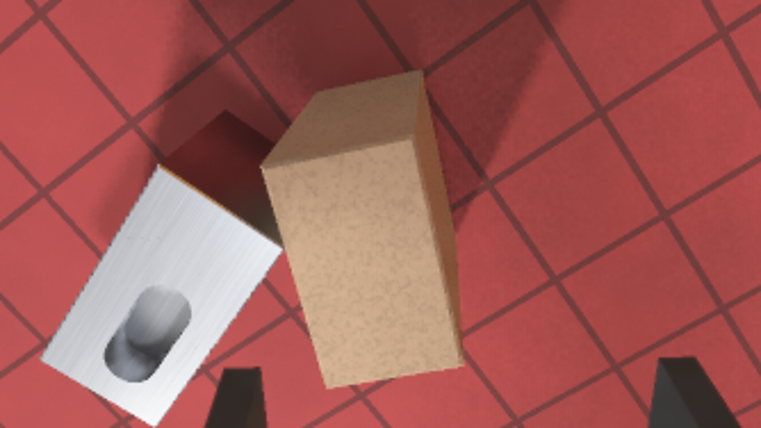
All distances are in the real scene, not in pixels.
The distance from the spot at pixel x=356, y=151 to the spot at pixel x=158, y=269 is 0.065m.
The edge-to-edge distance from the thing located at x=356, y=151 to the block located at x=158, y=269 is 0.005m.
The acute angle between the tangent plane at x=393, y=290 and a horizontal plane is 0 degrees.
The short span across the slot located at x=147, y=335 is 0.014m.
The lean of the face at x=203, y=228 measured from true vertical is 90 degrees.
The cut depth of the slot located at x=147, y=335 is 0.014m.
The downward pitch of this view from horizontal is 70 degrees.
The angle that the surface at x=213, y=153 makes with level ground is 90 degrees.
